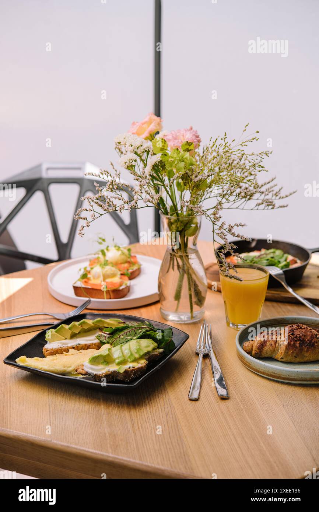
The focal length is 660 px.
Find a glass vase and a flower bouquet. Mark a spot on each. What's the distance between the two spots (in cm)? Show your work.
Glass vase: pixel (182, 271), depth ~ 113.1 cm
Flower bouquet: pixel (183, 199), depth ~ 105.0 cm
Difference in the image plane ~ 11.6 cm
Depth difference = 113.1 - 105.0 = 8.1 cm
Distance = sqrt(difference in the image plane**2 + depth difference**2) = sqrt(11.6**2 + 8.1**2) = 14.1 cm
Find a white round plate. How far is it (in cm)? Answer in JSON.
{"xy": [130, 300], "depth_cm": 123.6}
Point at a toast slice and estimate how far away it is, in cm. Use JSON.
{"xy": [126, 372], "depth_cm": 93.0}
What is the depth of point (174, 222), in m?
1.10
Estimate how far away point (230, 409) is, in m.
0.93
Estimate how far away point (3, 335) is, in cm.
111.9
